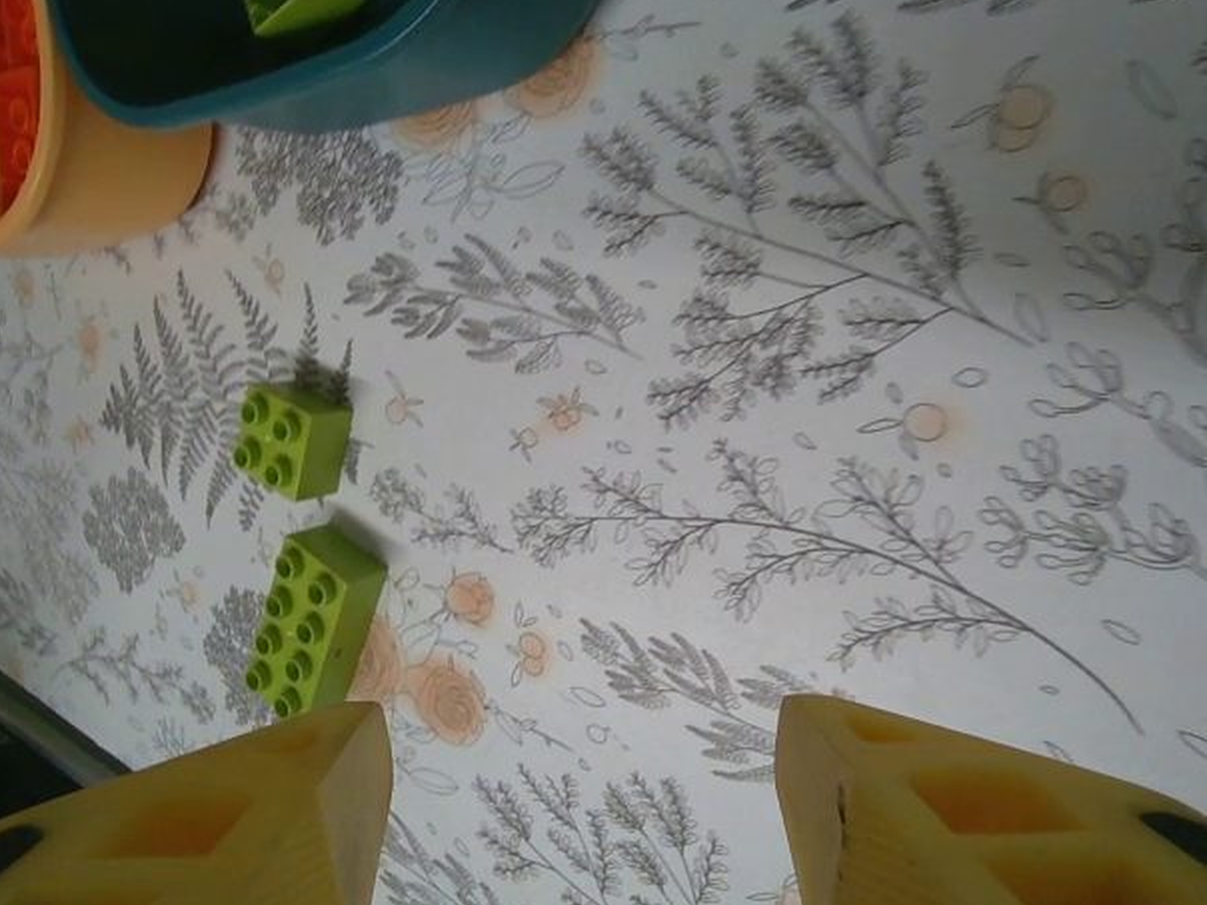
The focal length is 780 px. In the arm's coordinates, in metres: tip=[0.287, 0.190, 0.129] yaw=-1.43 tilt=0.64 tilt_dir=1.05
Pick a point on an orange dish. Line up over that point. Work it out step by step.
Orange dish: pixel (68, 186)
Where the gripper would land: (814, 549)
Error right in the picture ≈ -0.216 m
Error up in the picture ≈ 0.107 m
Picture right, in the arm's axes = (cos(yaw), sin(yaw)) = (cos(-1.43), sin(-1.43)) = (0.140, -0.990)
Picture up, in the arm's axes = (-sin(yaw), cos(yaw)) = (0.990, 0.140)
Move = error right × picture right + error up × picture up = -0.216 × (0.140, -0.990) + 0.107 × (0.990, 0.140) = (0.076, 0.229) m
Goal = tip + move = (0.287, 0.190) + (0.076, 0.229) = (0.363, 0.419) m
Length of the move = √(0.076² + 0.229²) = 0.241 m
Lined up before the move (within 0.02 m)? 0.241 ≥ 0.02, so no
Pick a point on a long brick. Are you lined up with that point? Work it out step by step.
Long brick: pixel (318, 614)
Where the gripper would land: (814, 549)
Error right in the picture ≈ -0.156 m
Error up in the picture ≈ -0.032 m
Picture right, in the arm's axes = (cos(yaw), sin(yaw)) = (cos(-1.43), sin(-1.43)) = (0.140, -0.990)
Picture up, in the arm's axes = (-sin(yaw), cos(yaw)) = (0.990, 0.140)
Move = error right × picture right + error up × picture up = -0.156 × (0.140, -0.990) + (-0.032) × (0.990, 0.140) = (-0.054, 0.150) m
Goal = tip + move = (0.287, 0.190) + (-0.054, 0.150) = (0.233, 0.340) m
Length of the move = √((-0.054)² + 0.150²) = 0.159 m
Lined up (within 0.02 m)? 0.159 ≥ 0.02, so no
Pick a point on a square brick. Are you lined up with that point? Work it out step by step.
Square brick: pixel (292, 440)
Where the gripper would land: (814, 549)
Error right in the picture ≈ -0.161 m
Error up in the picture ≈ 0.026 m
Picture right, in the arm's axes = (cos(yaw), sin(yaw)) = (cos(-1.43), sin(-1.43)) = (0.140, -0.990)
Picture up, in the arm's axes = (-sin(yaw), cos(yaw)) = (0.990, 0.140)
Move = error right × picture right + error up × picture up = -0.161 × (0.140, -0.990) + 0.026 × (0.990, 0.140) = (0.003, 0.163) m
Goal = tip + move = (0.287, 0.190) + (0.003, 0.163) = (0.290, 0.353) m
Length of the move = √(0.003² + 0.163²) = 0.163 m
Lined up (within 0.02 m)? 0.163 ≥ 0.02, so no
